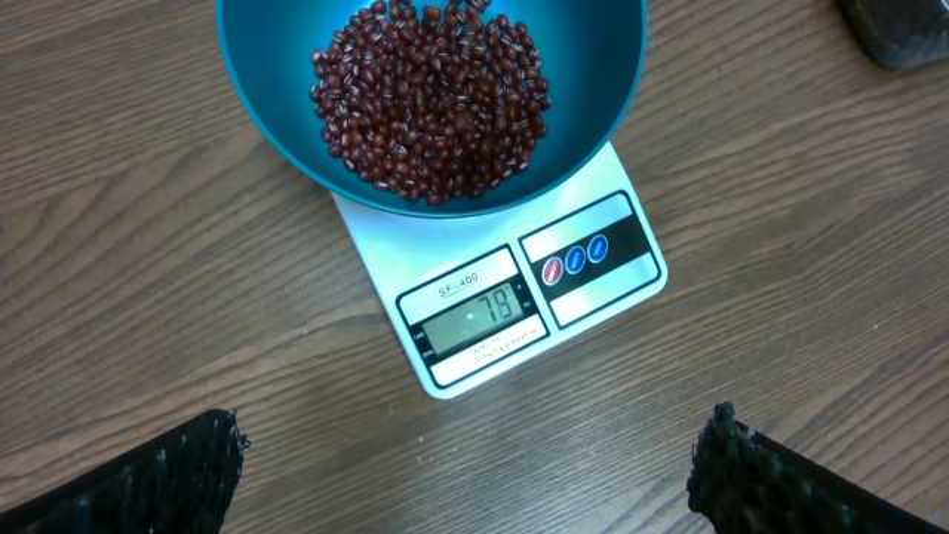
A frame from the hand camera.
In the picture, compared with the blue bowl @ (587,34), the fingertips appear lower.
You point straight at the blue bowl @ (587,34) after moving 5 cm right and 7 cm up.
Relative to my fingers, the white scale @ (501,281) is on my right.
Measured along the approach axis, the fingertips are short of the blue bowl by 19 cm.
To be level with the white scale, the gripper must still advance 16 cm.
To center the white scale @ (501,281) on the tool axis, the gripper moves 1 cm right and 5 cm down.
